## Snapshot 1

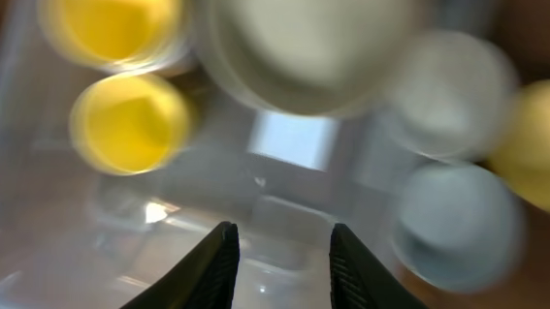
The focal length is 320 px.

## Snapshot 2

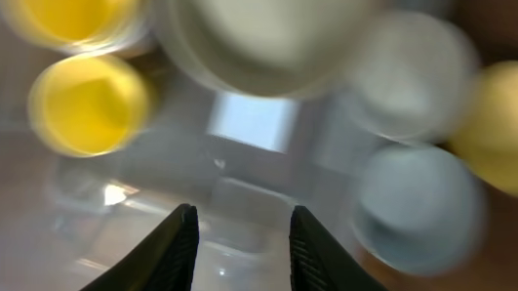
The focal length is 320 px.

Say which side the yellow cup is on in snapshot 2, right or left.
Right.
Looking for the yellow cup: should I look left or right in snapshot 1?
Right.
